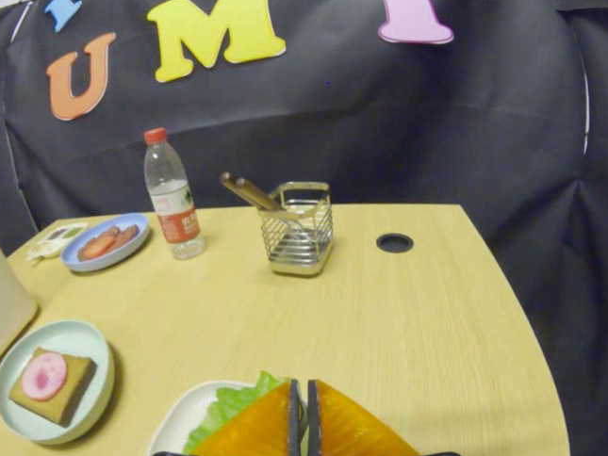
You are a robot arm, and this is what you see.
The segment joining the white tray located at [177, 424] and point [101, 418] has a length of 94 millimeters.
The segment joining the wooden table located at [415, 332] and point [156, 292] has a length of 353 millimeters.
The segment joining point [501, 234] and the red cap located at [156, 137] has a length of 809 millimeters.
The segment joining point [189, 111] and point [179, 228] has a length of 415 millimeters.
